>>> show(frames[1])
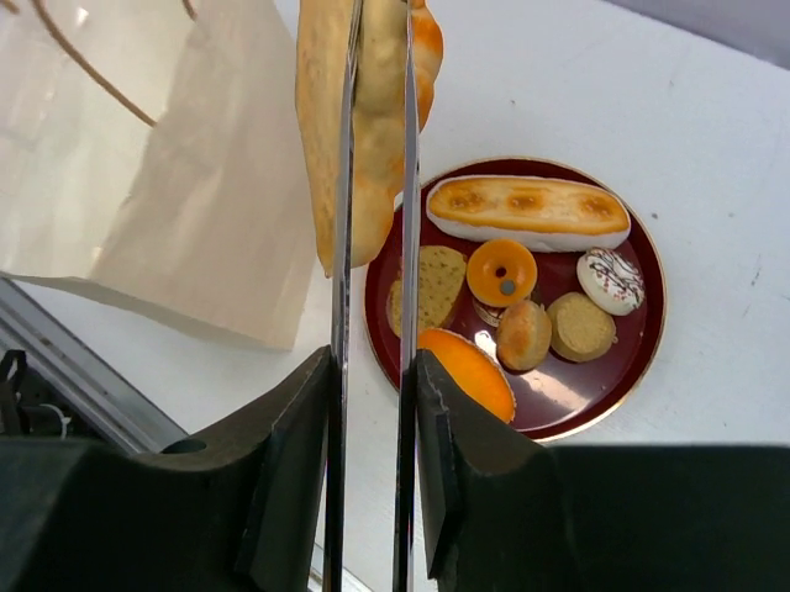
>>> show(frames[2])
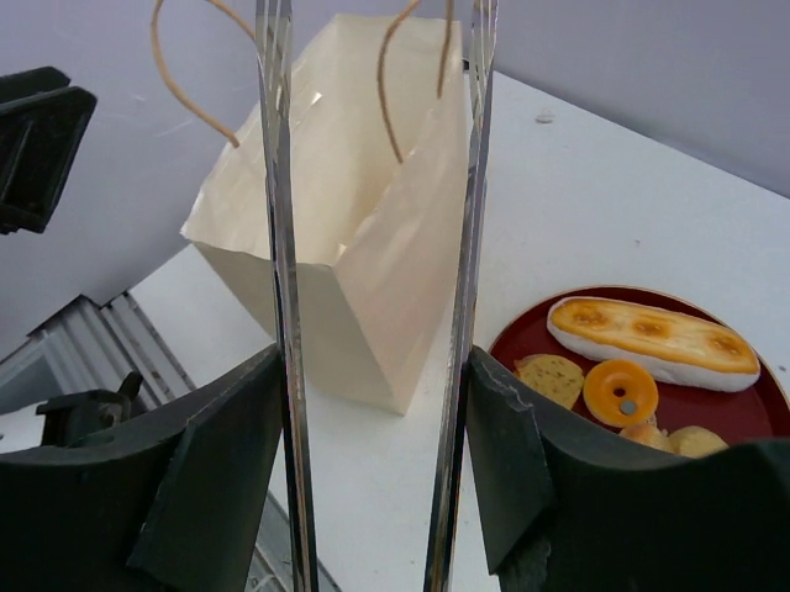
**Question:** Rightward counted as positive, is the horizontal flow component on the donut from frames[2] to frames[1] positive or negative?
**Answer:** negative

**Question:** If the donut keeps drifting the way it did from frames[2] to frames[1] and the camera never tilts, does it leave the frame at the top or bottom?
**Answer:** top

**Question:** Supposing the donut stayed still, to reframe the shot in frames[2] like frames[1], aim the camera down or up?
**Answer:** down

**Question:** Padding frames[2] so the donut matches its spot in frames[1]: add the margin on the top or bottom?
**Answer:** bottom

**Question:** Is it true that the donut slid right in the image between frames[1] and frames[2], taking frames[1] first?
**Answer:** yes

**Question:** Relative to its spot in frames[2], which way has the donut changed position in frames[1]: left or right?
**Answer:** left

